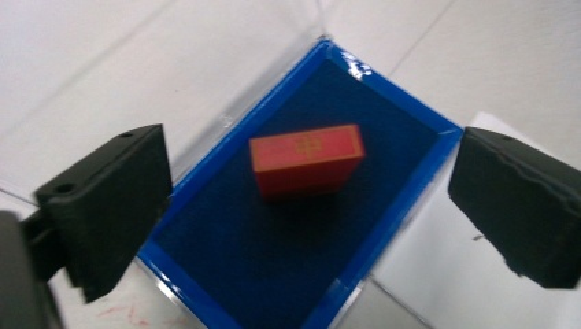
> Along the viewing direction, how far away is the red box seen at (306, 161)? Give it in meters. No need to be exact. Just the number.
0.09
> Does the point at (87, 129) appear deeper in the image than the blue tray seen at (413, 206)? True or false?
True.
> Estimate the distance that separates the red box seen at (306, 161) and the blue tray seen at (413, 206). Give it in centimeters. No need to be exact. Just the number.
6
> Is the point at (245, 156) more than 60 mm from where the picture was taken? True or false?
True.
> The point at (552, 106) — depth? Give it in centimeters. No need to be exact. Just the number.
16
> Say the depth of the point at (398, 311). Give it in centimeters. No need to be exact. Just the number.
12
